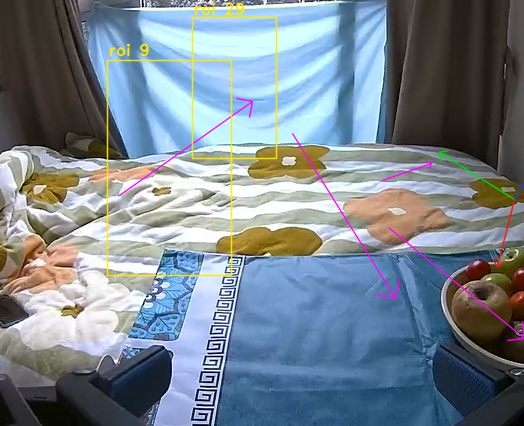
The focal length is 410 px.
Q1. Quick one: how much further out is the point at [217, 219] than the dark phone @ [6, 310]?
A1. 0.323 meters

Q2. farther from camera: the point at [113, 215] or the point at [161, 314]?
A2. The point at [113, 215]

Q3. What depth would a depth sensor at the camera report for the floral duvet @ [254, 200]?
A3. 1.199 meters

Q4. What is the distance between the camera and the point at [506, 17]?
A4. 1.284 meters

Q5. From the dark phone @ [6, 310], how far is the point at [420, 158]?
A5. 1.370 meters

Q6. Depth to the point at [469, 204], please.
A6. 1.100 meters

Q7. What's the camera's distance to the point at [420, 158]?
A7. 1.375 meters

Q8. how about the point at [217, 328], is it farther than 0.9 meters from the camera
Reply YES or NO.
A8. NO

